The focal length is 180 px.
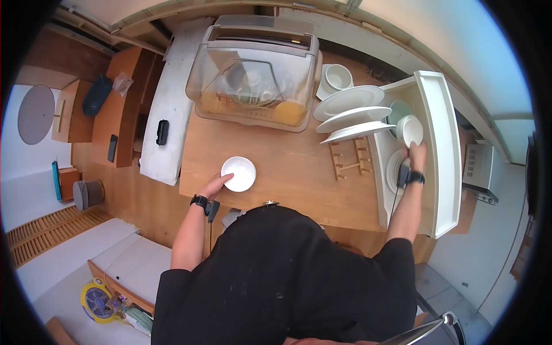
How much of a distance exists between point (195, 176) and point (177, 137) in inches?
7.62

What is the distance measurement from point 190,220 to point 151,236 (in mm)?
1738

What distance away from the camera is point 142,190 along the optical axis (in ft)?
4.96

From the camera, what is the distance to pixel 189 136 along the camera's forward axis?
25.18 inches

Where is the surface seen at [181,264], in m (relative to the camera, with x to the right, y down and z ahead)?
(-0.201, 0.204, 0.327)

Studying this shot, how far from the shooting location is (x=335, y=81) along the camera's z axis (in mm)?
545

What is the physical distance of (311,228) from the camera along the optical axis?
0.42 m

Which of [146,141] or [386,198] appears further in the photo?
[146,141]

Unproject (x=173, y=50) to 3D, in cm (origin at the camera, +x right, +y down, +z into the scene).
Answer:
(-47.9, -61.4, 61.1)

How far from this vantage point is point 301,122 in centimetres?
49.5

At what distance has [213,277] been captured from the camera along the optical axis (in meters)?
0.26

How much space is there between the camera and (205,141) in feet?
2.06

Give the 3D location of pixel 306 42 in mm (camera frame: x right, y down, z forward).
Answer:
(94, -342, 358)

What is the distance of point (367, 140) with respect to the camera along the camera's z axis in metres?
0.63

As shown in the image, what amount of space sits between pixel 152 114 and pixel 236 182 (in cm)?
55.0

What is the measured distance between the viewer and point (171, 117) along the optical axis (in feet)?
2.14

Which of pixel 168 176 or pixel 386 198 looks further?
pixel 168 176

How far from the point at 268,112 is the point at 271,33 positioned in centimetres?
27.5

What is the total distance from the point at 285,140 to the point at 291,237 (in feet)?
1.23

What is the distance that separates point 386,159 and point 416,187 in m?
0.26
